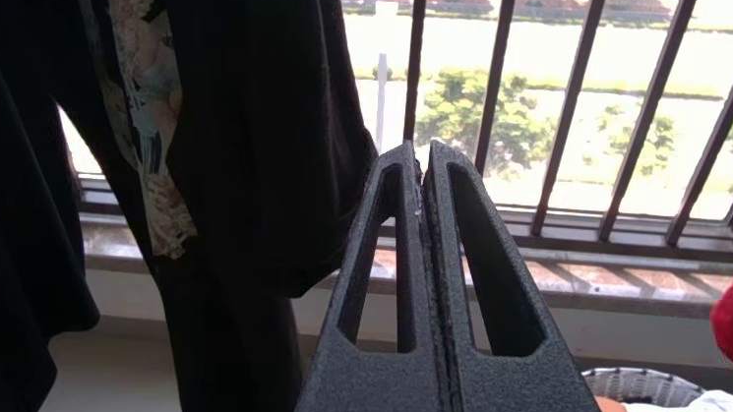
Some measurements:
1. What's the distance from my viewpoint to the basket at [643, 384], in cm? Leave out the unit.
97.5
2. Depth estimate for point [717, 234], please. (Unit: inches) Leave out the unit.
49.2
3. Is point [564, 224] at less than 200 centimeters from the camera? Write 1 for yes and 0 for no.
1
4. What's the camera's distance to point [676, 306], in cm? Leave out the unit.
121.8
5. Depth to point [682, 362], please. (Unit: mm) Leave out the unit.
1307
